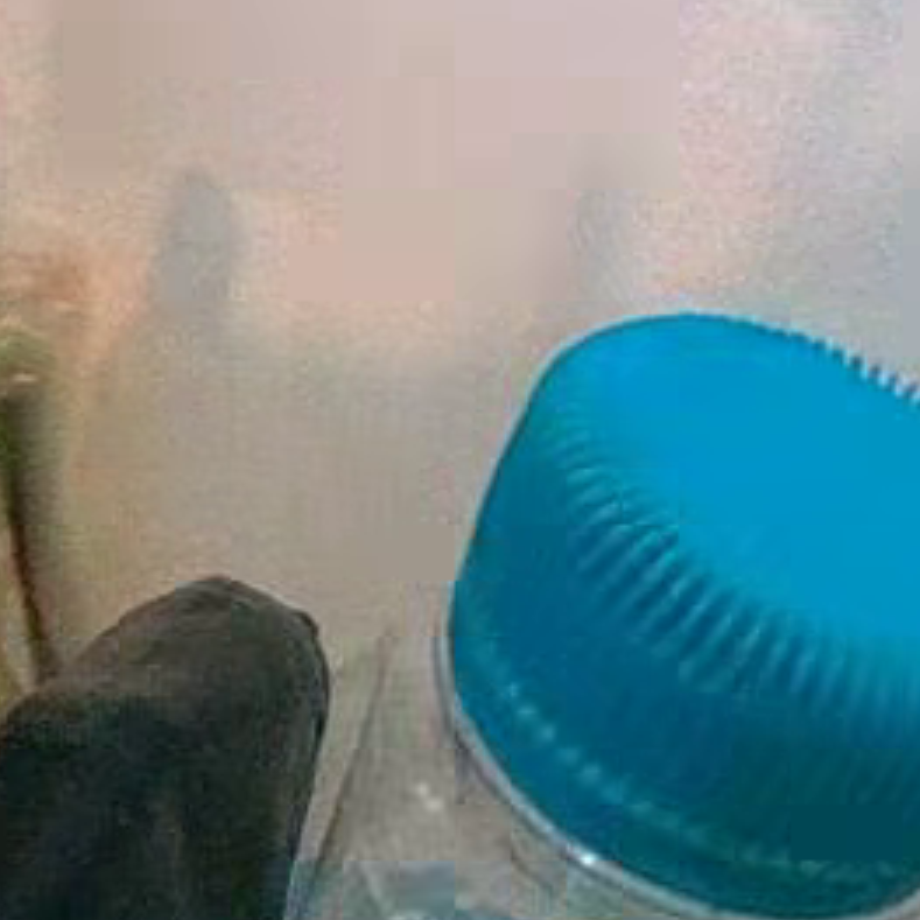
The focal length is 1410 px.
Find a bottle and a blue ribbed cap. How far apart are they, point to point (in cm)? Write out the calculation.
Bottle: at (736, 823), depth ~ 6.8 cm
Blue ribbed cap: at (774, 617), depth ~ 6.5 cm
Offset in the image plane ~ 1.0 cm
Depth offset = 6.8 - 6.5 = 0.3 cm
Distance = sqrt(offset in the image plane**2 + depth offset**2) = sqrt(1.0**2 + 0.3**2) = 1.0 cm
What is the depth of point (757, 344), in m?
0.080
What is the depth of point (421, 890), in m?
0.079
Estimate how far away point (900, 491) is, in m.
0.073
